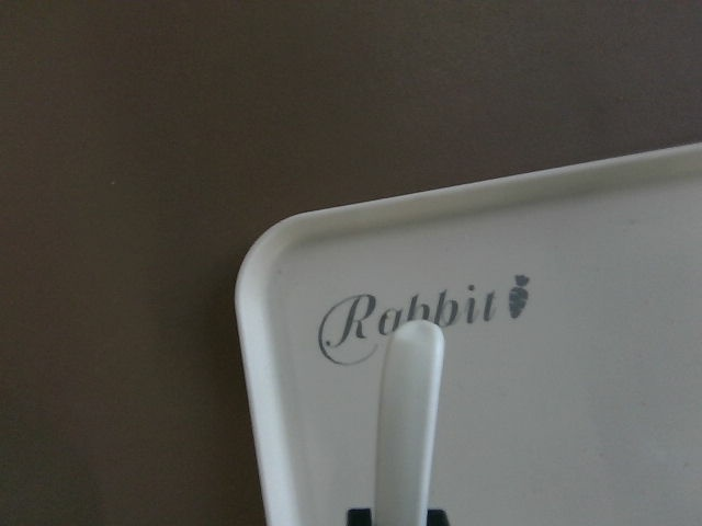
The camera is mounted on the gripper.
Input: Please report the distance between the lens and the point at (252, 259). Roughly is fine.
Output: ~0.21 m
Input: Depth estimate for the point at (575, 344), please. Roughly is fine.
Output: ~0.20 m
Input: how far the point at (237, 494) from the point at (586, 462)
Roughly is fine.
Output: ~0.14 m
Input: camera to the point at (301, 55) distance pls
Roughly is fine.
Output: ~0.22 m
